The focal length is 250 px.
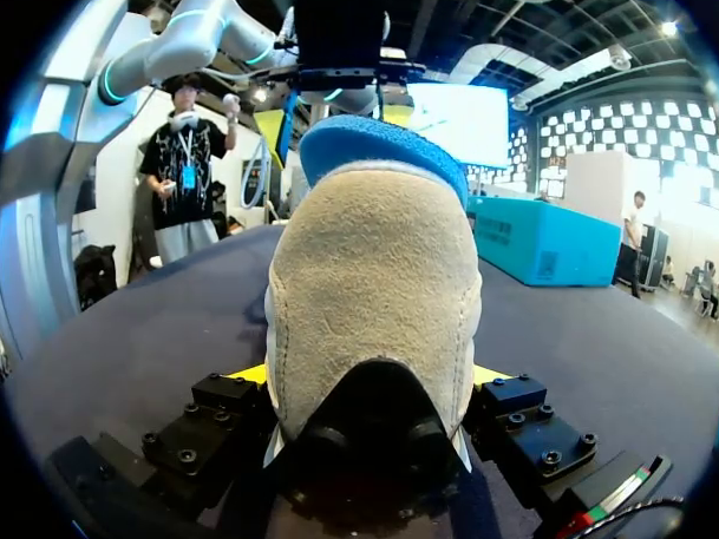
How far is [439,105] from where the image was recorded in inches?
56.21

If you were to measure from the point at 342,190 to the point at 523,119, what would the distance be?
7461 mm

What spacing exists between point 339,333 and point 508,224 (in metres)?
0.452

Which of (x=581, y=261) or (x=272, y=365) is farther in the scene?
(x=581, y=261)

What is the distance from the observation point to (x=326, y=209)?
0.240 feet

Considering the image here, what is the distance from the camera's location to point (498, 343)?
0.628 ft

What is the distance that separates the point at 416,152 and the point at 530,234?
361mm

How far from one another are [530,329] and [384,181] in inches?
9.38

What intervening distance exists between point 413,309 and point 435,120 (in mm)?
1844

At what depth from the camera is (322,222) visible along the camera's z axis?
0.073 m

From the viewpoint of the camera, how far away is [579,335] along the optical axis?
0.618 ft

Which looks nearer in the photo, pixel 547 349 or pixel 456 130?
pixel 547 349

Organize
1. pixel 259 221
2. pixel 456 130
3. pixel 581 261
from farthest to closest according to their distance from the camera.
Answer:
pixel 259 221 → pixel 456 130 → pixel 581 261

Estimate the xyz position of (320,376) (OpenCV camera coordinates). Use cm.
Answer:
(-1.1, 3.0, 6.5)

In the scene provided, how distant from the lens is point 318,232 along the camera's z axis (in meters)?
0.073

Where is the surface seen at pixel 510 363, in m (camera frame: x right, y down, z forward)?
(0.120, 0.076, 0.162)

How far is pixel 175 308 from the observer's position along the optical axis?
220 millimetres

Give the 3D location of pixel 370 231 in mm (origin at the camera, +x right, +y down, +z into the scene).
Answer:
(3, -11, 70)

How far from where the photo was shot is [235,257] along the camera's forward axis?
42.6 centimetres

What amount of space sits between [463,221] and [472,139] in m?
1.741

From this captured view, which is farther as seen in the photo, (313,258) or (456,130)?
(456,130)

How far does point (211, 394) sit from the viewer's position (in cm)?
6.6

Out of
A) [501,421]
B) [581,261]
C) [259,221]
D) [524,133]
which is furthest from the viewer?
[524,133]
